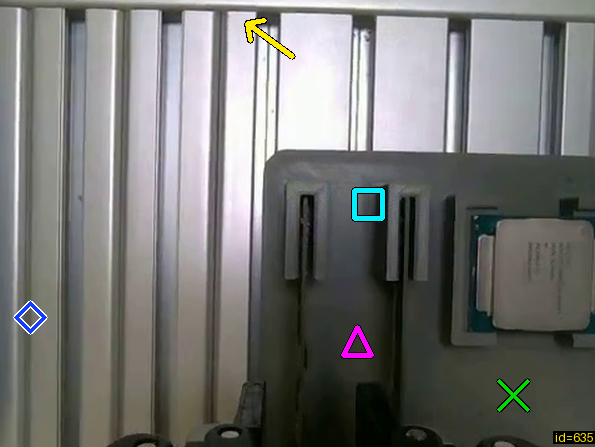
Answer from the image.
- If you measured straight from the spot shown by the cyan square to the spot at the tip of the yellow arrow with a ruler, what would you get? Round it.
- 9 centimetres
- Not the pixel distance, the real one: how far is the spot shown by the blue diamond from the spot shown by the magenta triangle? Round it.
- 14 centimetres
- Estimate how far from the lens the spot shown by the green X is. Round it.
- 20 centimetres
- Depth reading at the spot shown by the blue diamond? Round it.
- 20 centimetres
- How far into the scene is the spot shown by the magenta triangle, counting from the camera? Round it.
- 20 centimetres
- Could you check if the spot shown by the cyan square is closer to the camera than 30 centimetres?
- yep
